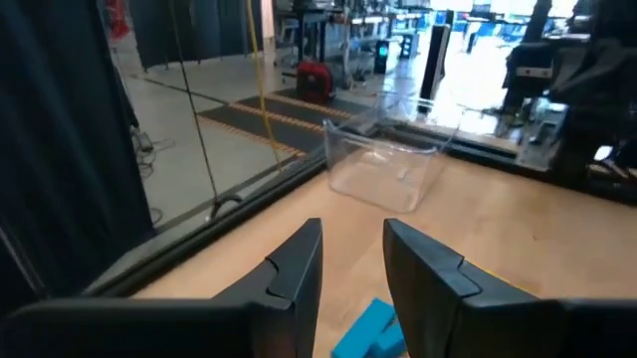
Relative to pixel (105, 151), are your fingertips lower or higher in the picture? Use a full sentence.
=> In the picture, the fingertips appear lower than pixel (105, 151).
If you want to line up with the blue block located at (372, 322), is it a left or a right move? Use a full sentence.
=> From the hand's current position, the blue block located at (372, 322) is to the right.
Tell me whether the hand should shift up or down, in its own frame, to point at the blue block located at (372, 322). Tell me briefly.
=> Go down.
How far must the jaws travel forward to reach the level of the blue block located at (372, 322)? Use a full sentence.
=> Depth-wise, along the approach, the blue block located at (372, 322) lies in front of the fingers by 0.135 meters.
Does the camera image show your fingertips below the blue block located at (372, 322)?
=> No.
